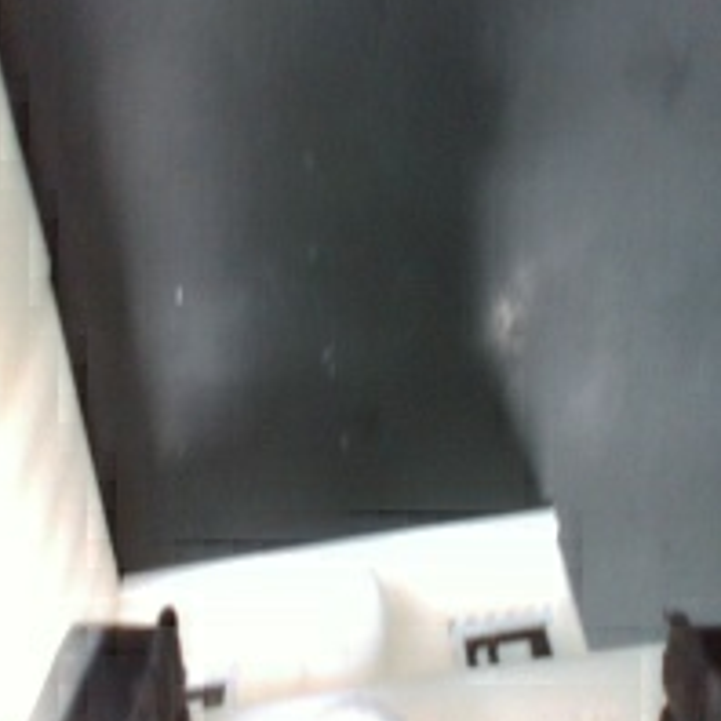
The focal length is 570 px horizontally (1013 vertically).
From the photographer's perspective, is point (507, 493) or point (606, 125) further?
point (507, 493)

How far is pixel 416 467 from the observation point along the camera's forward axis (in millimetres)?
147

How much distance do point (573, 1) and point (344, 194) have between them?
0.164 feet

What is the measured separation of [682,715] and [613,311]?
0.221 ft

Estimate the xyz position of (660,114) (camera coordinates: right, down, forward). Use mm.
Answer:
(63, -29, 119)

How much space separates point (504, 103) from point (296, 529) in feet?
0.259

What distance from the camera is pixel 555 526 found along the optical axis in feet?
0.505

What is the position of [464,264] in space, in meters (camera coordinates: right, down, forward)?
(0.023, -0.012, 0.128)

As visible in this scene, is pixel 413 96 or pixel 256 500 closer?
pixel 413 96

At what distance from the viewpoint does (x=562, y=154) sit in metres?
0.121

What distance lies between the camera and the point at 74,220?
119 millimetres

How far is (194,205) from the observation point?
11.9 cm

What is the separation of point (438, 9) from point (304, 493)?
0.074 metres

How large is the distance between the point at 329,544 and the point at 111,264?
0.066m

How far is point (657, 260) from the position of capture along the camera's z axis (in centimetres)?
13.1

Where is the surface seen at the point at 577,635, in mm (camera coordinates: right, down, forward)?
(53, 38, 138)

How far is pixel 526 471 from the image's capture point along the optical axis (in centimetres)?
14.9

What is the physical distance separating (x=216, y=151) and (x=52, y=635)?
0.191 ft

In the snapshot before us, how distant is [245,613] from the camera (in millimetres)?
144

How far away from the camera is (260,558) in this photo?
15.2cm

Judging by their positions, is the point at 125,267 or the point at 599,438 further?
the point at 599,438
